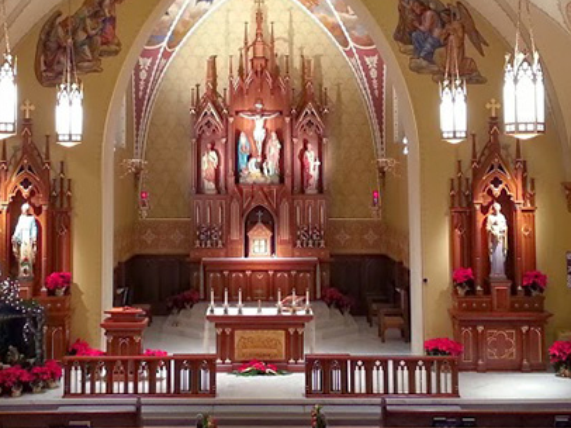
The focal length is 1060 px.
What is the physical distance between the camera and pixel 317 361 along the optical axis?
58.9ft

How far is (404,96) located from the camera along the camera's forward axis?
20.7 metres

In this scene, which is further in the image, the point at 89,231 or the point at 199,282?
the point at 199,282

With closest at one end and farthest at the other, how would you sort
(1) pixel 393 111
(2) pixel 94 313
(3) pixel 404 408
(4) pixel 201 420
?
(4) pixel 201 420, (3) pixel 404 408, (2) pixel 94 313, (1) pixel 393 111

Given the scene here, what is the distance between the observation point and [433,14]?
20297 millimetres

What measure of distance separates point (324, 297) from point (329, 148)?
3958 millimetres

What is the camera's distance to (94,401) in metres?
17.6

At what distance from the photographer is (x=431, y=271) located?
20.6 metres

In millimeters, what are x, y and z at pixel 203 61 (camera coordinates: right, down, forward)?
(-2110, -3911, 26999)

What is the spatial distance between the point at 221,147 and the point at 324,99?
9.50 feet

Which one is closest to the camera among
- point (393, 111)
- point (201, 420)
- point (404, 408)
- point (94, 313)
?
point (201, 420)

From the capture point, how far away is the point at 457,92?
15.3m

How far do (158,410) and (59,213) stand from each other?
478cm

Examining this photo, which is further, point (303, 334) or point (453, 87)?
point (303, 334)

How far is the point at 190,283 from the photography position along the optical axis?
1060 inches

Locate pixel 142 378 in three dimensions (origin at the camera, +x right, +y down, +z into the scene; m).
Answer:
(-2.53, 2.89, 18.94)

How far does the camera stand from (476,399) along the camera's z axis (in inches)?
694

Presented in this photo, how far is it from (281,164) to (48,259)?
776 cm

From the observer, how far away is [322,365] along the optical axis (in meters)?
18.0

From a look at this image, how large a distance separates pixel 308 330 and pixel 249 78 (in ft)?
22.1

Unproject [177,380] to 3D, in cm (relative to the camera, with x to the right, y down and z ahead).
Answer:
(-180, 278, 1795)

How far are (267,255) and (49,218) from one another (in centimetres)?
722
